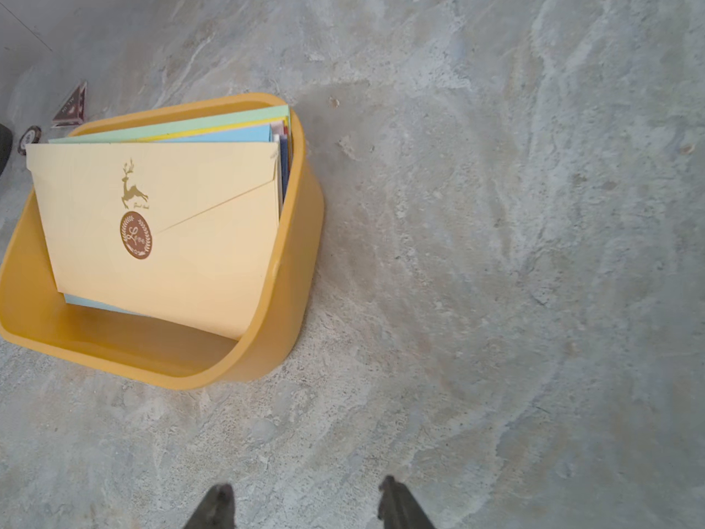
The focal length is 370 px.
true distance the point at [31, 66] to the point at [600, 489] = 753 mm
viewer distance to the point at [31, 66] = 498 mm
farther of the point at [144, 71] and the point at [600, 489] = The point at [144, 71]
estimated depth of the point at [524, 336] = 195 mm
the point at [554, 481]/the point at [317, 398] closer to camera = The point at [554, 481]
